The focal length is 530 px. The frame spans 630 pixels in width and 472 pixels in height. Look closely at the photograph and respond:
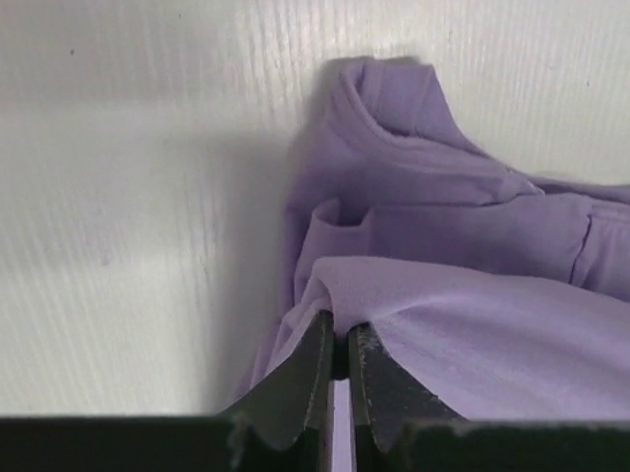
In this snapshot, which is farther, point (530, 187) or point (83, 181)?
point (530, 187)

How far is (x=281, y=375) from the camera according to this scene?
0.097 m

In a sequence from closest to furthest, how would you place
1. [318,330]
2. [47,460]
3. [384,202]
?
[47,460] < [318,330] < [384,202]

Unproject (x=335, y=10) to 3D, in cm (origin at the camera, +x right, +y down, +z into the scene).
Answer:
(0.8, -8.5, 20.5)

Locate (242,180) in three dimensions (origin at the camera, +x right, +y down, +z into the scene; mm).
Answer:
(-30, -23, 226)

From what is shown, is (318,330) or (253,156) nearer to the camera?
(318,330)

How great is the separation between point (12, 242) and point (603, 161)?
0.267 m

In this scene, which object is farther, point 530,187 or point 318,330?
point 530,187

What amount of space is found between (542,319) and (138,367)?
0.181m

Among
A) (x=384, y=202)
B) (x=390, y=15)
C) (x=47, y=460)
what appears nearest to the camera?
(x=47, y=460)

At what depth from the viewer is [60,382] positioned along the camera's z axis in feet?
0.809

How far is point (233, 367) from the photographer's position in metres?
0.264

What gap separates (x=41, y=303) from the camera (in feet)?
0.750

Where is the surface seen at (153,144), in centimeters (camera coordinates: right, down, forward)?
(-6.3, -3.5, 21.1)

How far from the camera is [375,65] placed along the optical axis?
215 millimetres

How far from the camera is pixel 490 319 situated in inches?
6.93

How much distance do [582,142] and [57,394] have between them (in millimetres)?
274

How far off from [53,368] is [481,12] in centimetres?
23.9

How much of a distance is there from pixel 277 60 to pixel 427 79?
0.062 m

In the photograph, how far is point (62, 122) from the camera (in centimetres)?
20.0

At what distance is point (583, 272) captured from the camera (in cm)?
28.4

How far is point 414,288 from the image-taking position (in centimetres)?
15.4

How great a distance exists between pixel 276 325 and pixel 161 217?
0.076 m
